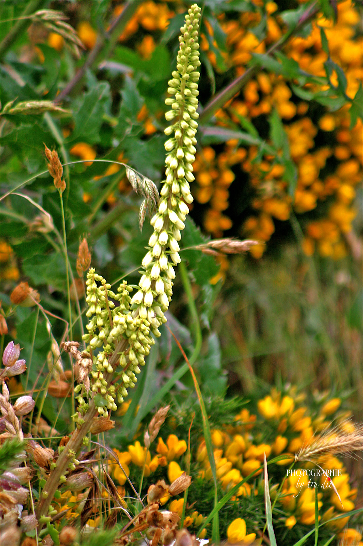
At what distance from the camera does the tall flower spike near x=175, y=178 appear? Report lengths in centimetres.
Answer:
I'd say 30.5 cm.
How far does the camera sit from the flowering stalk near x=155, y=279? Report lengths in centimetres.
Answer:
30.1 cm.
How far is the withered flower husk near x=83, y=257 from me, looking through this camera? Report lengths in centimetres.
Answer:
That's 34.1 cm.
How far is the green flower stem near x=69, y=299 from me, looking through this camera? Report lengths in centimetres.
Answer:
Roughly 33.2 cm from the viewpoint.
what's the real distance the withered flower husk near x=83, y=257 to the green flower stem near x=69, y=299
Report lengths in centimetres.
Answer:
Looks like 2.6 cm.
